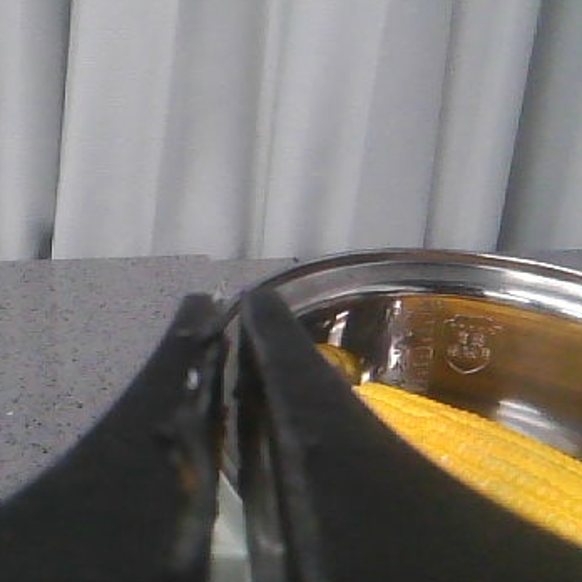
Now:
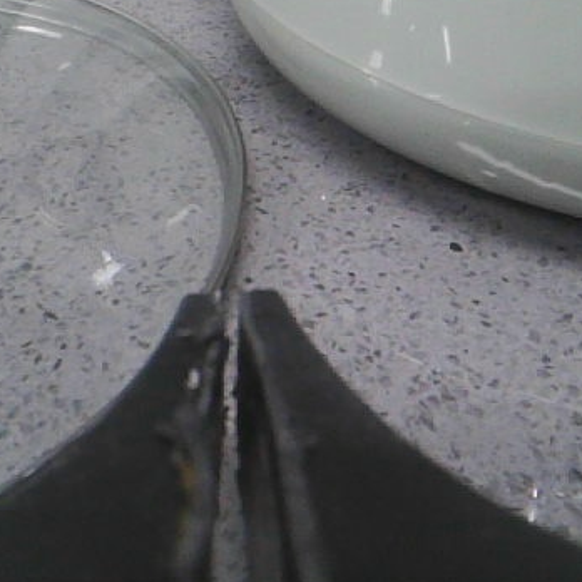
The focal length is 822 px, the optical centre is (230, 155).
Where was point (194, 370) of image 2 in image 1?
on the gripper
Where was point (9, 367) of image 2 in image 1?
out of view
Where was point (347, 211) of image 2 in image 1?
out of view
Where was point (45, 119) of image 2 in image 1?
out of view
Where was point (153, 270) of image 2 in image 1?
out of view
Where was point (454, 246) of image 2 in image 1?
out of view
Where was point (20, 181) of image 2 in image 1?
out of view
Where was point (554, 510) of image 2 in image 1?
out of view
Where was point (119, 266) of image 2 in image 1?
out of view
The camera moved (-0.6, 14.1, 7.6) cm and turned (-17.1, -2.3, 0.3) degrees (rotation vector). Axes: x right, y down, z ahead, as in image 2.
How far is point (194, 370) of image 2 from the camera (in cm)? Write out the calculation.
Match in image 1: it moves with the camera, so can't triangulate
Estimated depth ≈ 8.8 cm
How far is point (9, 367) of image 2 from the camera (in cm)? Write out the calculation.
Match in image 1: out of view, so can't triangulate
Estimated depth ≈ 17.2 cm
